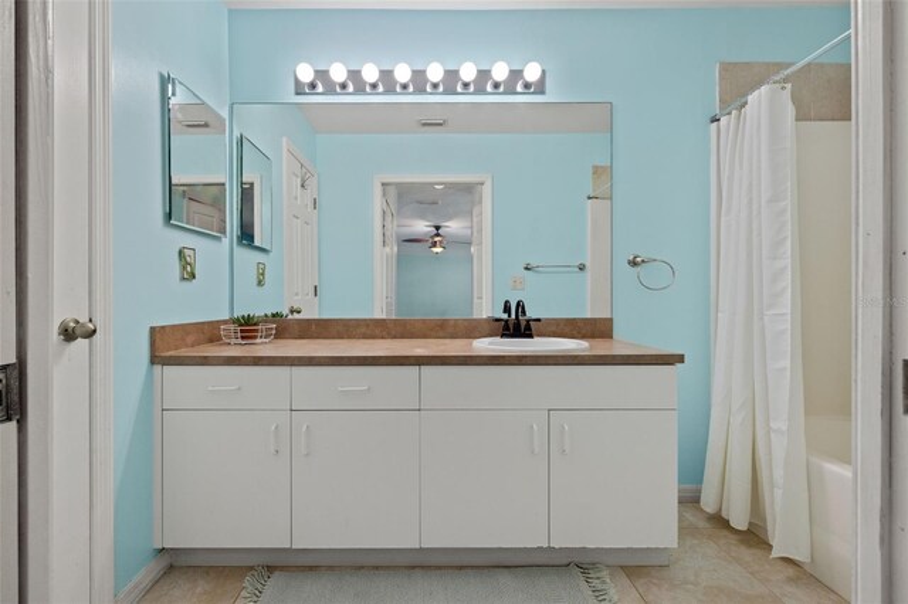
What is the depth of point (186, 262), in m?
2.119
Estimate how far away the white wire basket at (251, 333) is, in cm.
230.4
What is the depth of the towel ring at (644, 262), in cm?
256.8
